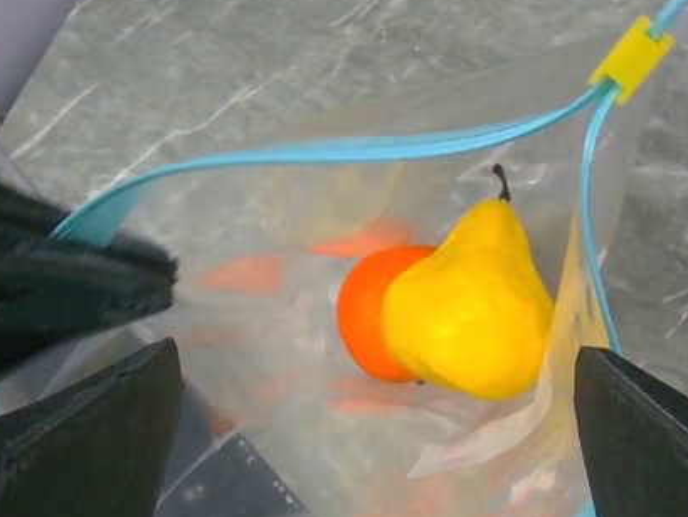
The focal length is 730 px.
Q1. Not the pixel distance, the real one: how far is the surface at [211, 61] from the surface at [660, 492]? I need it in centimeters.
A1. approximately 49.7 centimeters

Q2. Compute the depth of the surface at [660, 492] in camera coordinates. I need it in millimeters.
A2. approximately 94 millimeters

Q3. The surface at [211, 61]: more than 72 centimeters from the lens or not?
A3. no

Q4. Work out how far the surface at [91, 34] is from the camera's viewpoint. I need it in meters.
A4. approximately 0.596 meters

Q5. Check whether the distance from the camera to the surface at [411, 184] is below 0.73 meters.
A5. yes

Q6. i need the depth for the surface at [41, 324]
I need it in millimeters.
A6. approximately 173 millimeters

